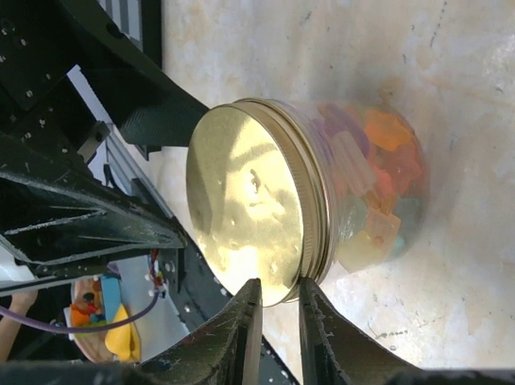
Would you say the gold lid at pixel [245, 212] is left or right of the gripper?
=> left
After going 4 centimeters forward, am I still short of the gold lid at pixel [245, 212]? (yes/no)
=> no
